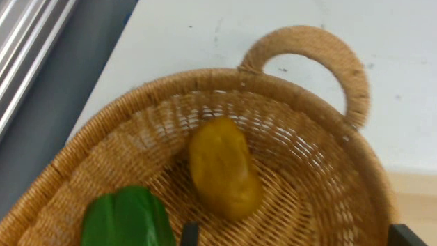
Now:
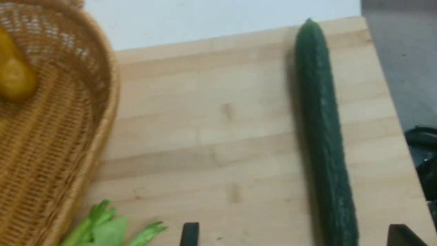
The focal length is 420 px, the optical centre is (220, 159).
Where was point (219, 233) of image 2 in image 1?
out of view
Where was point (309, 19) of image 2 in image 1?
out of view
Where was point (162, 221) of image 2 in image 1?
out of view
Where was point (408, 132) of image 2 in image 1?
out of view
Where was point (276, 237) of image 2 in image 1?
out of view
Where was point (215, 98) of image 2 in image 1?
out of view
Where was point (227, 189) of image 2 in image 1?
out of view
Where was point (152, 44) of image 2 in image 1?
[401, 165]
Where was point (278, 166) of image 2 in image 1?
out of view
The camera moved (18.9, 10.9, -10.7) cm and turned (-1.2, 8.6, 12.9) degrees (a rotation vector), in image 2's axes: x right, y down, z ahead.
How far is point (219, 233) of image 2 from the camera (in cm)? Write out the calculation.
Same point in image 1: out of view, so can't triangulate
Estimated depth ≈ 43.7 cm
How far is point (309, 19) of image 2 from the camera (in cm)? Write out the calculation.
Same point in image 1: out of view, so can't triangulate
Estimated depth ≈ 48.4 cm
